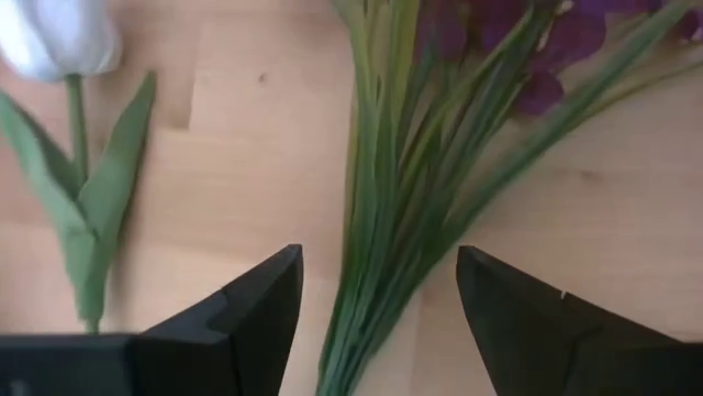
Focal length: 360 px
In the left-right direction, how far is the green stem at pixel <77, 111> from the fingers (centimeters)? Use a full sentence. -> The horizontal offset in the image from the tool tip to the green stem at pixel <77, 111> is 11.6 centimeters to the left.
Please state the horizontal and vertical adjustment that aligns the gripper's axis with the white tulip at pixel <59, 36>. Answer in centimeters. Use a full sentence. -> To center the white tulip at pixel <59, 36> on the tool axis, the gripper moves 10.7 centimeters to the left and 6.4 centimeters up.
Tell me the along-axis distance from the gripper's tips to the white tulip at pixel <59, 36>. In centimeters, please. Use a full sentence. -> The approach depth from the fingertips to the white tulip at pixel <59, 36> is about 3.2 centimeters.
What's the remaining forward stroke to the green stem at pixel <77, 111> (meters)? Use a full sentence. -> Depth-wise, along the approach, the green stem at pixel <77, 111> lies in front of the fingers by 0.041 meters.
